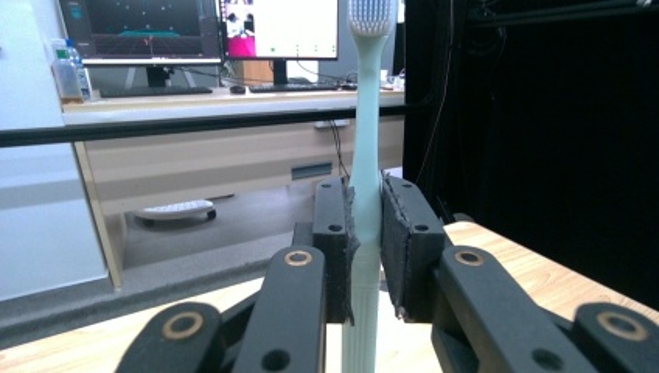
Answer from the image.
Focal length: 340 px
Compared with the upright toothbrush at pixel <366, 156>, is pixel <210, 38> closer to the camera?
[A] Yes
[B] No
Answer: B
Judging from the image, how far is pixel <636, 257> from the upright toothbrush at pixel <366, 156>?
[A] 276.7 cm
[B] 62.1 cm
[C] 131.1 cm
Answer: C
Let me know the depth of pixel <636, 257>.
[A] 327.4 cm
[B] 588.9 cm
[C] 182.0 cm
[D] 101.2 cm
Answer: D
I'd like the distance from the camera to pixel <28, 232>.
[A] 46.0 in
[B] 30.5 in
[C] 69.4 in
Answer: A
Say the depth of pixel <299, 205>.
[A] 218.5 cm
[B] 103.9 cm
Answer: A
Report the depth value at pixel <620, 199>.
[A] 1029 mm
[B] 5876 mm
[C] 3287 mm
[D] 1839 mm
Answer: A
